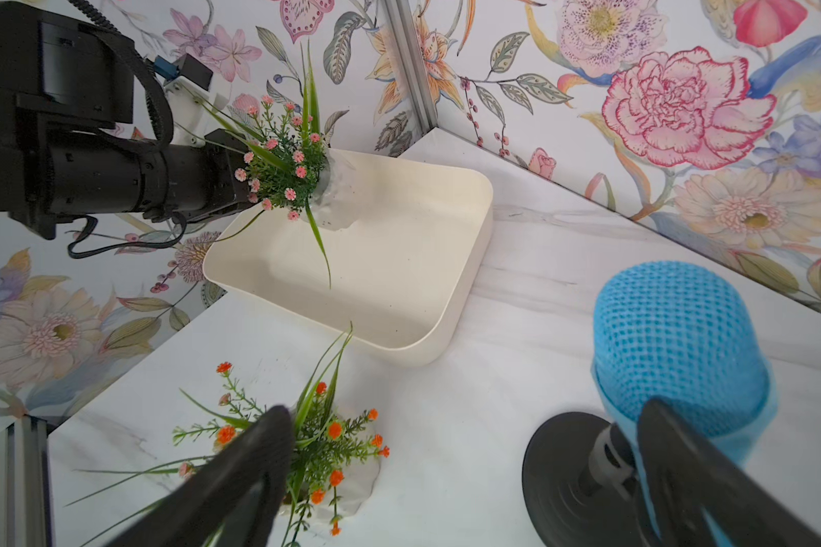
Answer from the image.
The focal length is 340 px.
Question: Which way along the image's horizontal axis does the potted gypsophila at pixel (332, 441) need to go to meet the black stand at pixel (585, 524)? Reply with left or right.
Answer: right

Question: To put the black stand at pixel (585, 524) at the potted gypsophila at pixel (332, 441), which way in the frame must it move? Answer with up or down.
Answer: up

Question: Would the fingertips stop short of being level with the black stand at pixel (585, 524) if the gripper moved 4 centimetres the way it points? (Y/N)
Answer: Y

